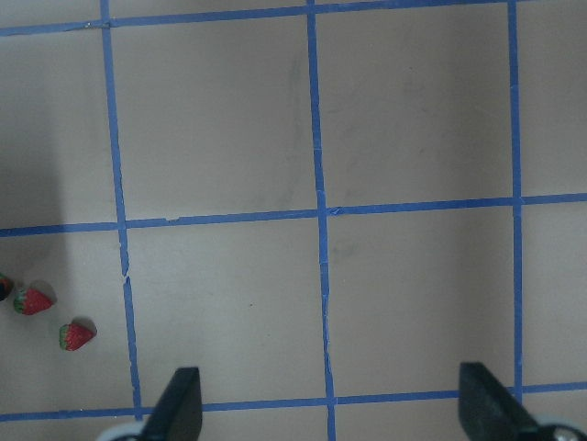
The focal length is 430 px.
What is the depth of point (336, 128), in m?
0.511
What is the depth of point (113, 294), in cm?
52.8
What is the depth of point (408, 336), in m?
0.533
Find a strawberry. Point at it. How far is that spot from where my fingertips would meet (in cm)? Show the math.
Where the fingertips would meet: pixel (327, 375), depth ~ 16.0 cm
Strawberry: pixel (31, 300), depth ~ 50.3 cm
Forward = object depth - fingertip depth = 50.3 - 16.0 = 34.3 cm
Right of the fingertips ~ -32.4 cm
Down from the fingertips ~ 3.6 cm
Total distance = sqrt(forward**2 + right**2 + down**2) = sqrt(34.3**2 + (-32.4)**2 + 3.6**2) = 47.3 cm
